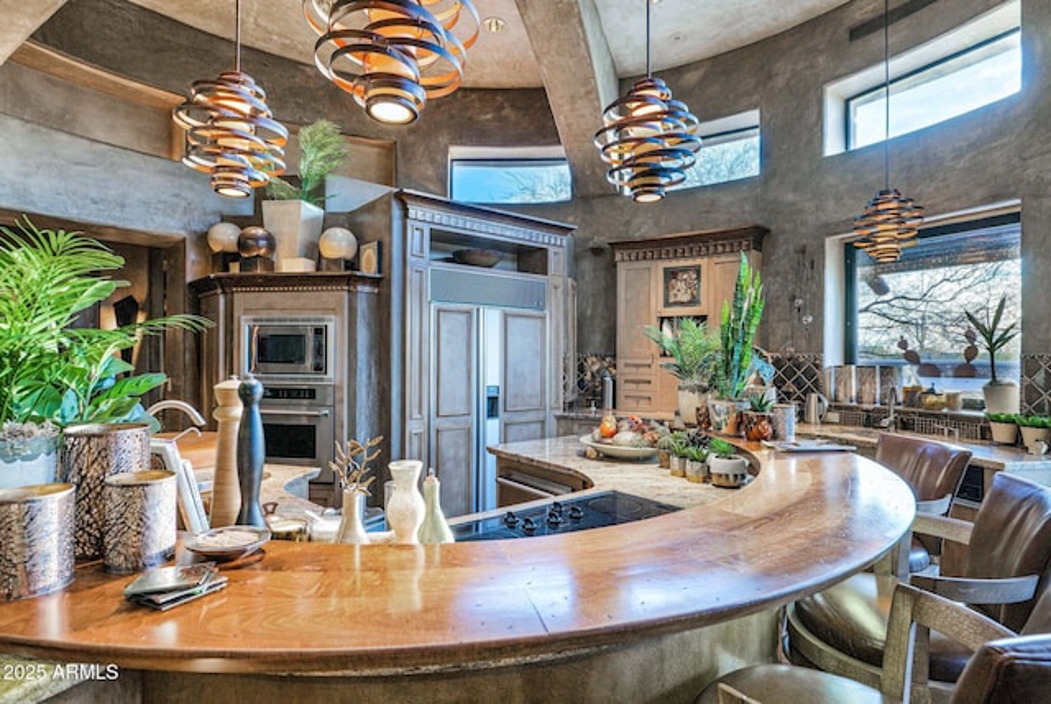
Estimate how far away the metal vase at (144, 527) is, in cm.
106.2
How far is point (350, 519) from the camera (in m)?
1.38
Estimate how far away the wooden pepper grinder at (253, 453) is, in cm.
129.9
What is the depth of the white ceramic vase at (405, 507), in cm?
136.2
